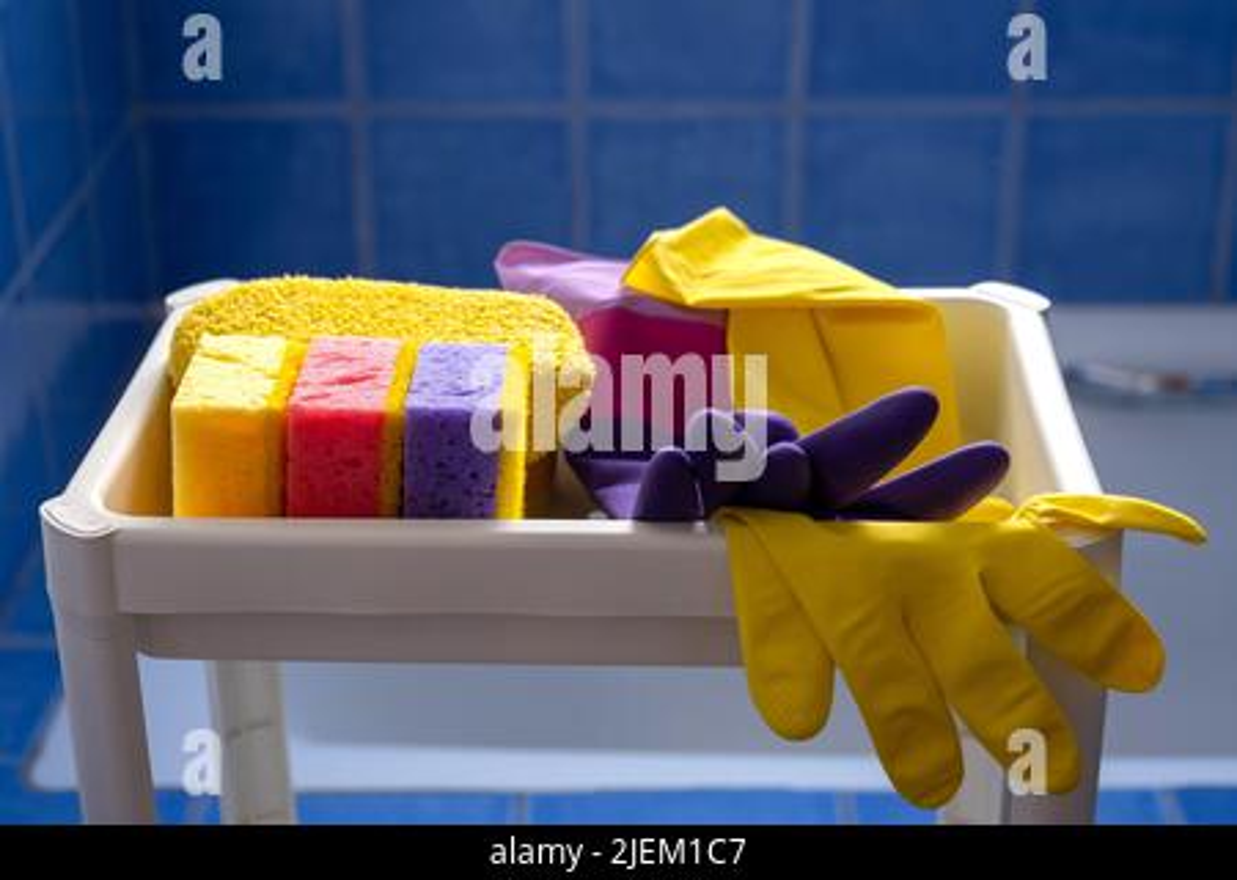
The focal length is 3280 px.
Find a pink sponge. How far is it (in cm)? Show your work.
Location: (347, 430)
Edges: (336, 515), (358, 339)
Size in pixels = √((358 - 336)² + (515 - 339)²) = 177 px
Real size ≈ 6.8 cm
Depth = focal length · real size / size in pixels = 3280 · 6.8 / 177 = 126.0 cm
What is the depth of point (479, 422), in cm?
125.4
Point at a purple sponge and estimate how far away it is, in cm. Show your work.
Location: (452, 433)
Edges: (443, 518), (463, 345)
Size in pixels = √((463 - 443)² + (518 - 345)²) = 174 px
Real size ≈ 6.7 cm
Depth = focal length · real size / size in pixels = 3280 · 6.7 / 174 = 126.3 cm
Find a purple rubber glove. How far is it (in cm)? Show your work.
Location: (798, 466)
Edges: (578, 471), (1007, 460)
Size in pixels = √((1007 - 578)² + (471 - 460)²) = 429 px
Real size ≈ 16.6 cm
Depth = focal length · real size / size in pixels = 3280 · 16.6 / 429 = 126.9 cm
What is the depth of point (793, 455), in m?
1.255
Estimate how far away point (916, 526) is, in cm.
125.4
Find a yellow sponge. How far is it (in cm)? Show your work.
Location: (397, 320)
Edges: (199, 303), (584, 347)
Size in pixels = √((584 - 199)² + (347 - 303)²) = 388 px
Real size ≈ 16.0 cm
Depth = focal length · real size / size in pixels = 3280 · 16.0 / 388 = 135.3 cm
